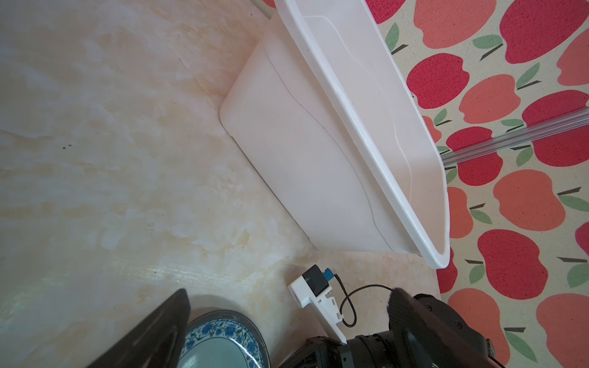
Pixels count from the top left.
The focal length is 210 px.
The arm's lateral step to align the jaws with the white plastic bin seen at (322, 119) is 3.1 cm to the right.
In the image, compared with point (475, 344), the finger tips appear higher.
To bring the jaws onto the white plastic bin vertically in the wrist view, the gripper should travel 4.7 cm up.
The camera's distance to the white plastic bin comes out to 20.0 cm.
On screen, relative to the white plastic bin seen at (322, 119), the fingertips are lower.
